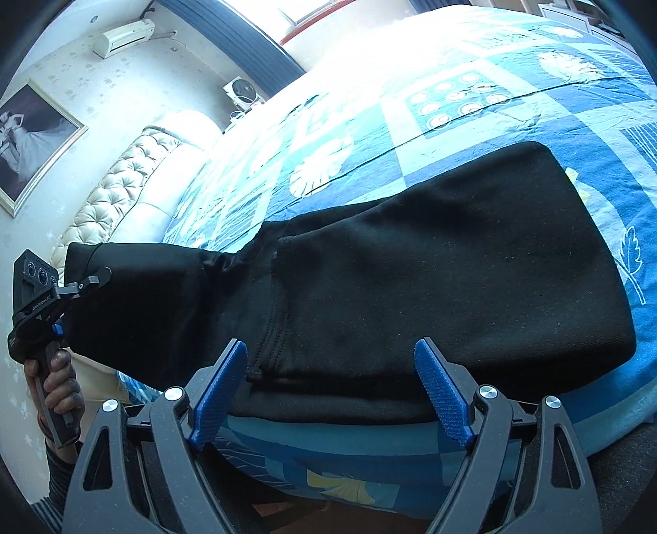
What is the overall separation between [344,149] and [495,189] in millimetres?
269

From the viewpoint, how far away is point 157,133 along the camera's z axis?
1.201 meters

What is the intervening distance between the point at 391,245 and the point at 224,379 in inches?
5.43

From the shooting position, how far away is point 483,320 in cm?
11.5

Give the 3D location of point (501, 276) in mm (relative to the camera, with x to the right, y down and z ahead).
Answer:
(95, 1, 119)

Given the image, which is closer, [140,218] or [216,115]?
[140,218]

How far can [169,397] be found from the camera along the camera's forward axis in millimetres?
62

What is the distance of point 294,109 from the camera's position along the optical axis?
70.4 centimetres

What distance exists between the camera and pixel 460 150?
21.1 centimetres

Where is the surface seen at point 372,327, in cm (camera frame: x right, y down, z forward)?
(2.5, 3.4, 15.7)

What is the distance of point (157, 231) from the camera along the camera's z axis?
3.467 feet

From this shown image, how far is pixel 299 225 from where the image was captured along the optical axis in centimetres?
26.5

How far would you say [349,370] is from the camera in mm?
151

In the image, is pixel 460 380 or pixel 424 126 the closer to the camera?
pixel 460 380

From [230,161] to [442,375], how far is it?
3.470 feet

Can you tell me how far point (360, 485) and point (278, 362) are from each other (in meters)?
0.175

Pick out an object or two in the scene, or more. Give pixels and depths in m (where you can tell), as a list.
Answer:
- cream tufted headboard (123, 184)
- blue patterned cover (493, 110): 0.204 m

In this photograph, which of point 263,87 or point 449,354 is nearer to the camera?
point 449,354
